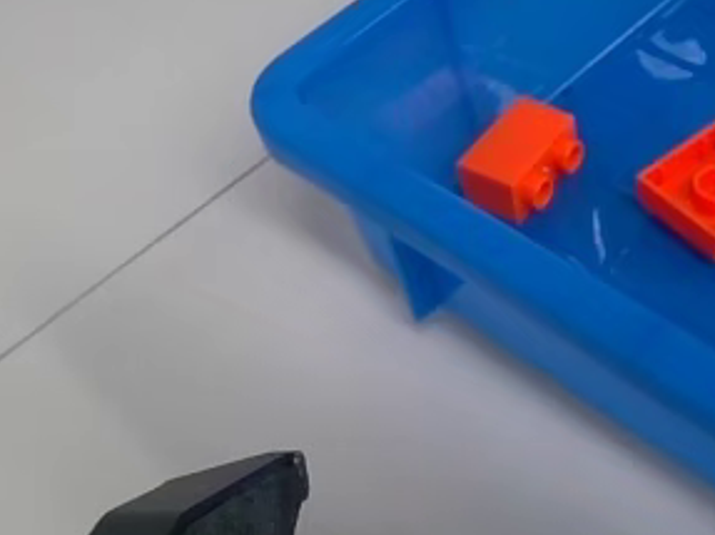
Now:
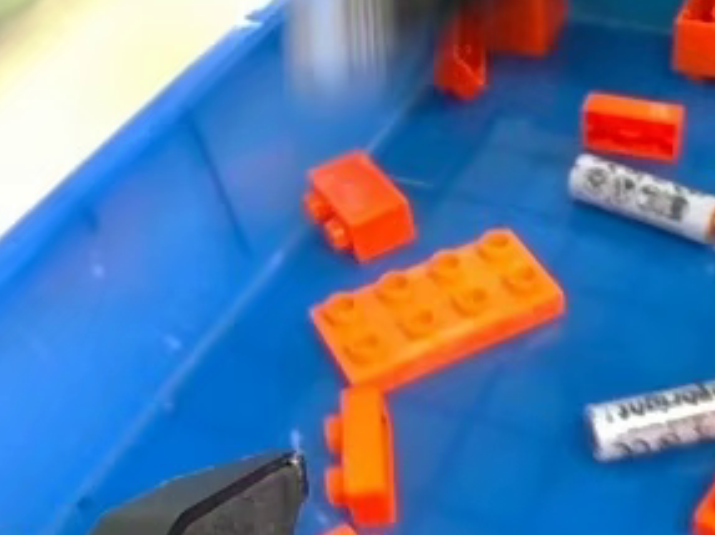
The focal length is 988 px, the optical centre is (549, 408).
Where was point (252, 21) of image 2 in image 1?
out of view
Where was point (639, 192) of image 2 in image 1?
out of view
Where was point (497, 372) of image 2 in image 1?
out of view
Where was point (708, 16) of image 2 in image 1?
out of view
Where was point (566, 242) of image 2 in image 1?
out of view
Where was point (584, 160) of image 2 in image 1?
out of view
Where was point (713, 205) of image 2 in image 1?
out of view
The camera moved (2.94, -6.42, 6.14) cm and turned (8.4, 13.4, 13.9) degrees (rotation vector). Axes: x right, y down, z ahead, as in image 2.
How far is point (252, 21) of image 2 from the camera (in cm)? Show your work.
Same point in image 1: out of view, so can't triangulate
Depth ≈ 25.5 cm
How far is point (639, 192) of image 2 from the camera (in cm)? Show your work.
Same point in image 1: out of view, so can't triangulate
Depth ≈ 27.6 cm
